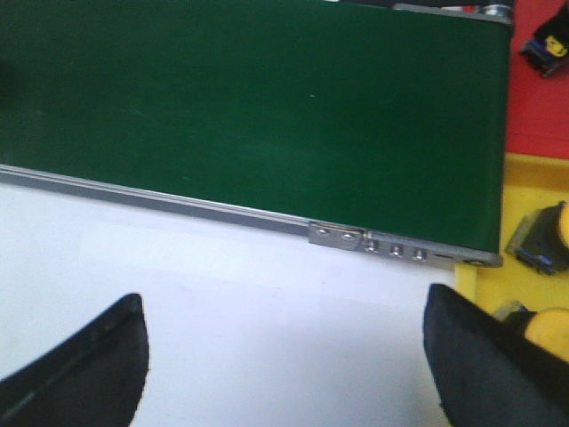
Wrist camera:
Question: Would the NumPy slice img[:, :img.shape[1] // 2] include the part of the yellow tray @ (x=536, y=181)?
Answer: no

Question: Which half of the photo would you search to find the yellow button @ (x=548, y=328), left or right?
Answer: right

